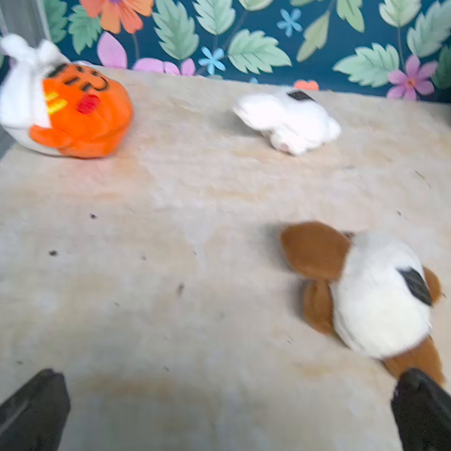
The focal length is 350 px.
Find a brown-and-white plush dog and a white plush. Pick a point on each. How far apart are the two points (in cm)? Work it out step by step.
Brown-and-white plush dog: pixel (375, 296), depth ≈ 17.9 cm
White plush: pixel (287, 120), depth ≈ 29.9 cm
Offset in the image plane ≈ 11.1 cm
Depth offset = 29.9 - 17.9 = 12.0 cm
Total distance = sqrt(offset in the image plane^2 + depth offset^2) = sqrt(11.1^2 + 12.0^2) = 16.3 cm
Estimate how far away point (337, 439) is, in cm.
16.4
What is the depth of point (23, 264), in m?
0.219
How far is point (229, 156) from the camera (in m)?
0.311
